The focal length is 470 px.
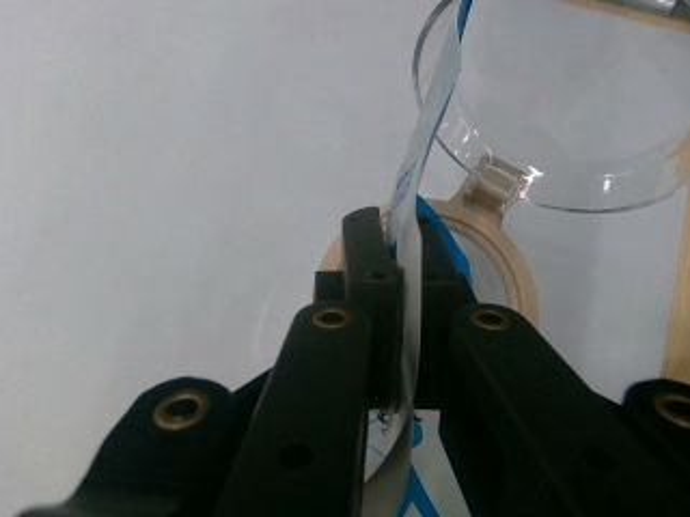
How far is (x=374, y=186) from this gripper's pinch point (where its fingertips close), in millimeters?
166

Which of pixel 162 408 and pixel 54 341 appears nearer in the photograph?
pixel 162 408

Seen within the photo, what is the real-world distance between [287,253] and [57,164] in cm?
14.8

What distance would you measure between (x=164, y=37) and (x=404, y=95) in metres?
0.154

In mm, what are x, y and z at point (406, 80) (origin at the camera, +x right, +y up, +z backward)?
(38, 109, -286)

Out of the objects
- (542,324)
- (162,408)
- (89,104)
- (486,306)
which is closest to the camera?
(162,408)

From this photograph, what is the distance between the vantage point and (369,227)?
0.118 meters

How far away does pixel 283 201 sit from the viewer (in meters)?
0.271

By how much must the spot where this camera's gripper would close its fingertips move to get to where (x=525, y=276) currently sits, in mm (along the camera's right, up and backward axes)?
(52, -4, -54)

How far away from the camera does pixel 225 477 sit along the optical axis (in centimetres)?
5.7

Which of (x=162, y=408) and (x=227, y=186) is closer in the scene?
(x=162, y=408)

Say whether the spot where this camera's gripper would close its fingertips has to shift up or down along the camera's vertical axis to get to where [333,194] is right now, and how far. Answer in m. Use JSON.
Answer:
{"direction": "up", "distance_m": 0.039}

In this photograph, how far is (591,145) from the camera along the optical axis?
0.902ft

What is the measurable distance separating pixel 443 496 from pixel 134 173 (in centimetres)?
24.7

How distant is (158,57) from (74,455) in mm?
234

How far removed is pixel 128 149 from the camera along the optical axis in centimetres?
27.9

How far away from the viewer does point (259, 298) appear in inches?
10.20

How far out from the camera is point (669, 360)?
25.1 cm

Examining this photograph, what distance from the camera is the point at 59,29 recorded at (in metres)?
0.296

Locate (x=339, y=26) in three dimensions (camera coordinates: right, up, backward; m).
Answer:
(-0.003, 0.146, -0.294)

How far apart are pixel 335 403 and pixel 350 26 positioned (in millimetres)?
286

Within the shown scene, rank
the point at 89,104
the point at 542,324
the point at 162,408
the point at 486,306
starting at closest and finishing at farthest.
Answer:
the point at 162,408 < the point at 486,306 < the point at 542,324 < the point at 89,104

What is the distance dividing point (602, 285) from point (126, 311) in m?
0.265

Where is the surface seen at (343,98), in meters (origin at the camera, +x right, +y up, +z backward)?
(-0.001, 0.097, -0.284)

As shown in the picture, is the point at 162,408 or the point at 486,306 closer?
the point at 162,408

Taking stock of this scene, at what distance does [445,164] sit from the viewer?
274 mm

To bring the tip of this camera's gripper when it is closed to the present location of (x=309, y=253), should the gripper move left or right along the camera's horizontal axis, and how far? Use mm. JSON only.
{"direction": "left", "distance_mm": 32}
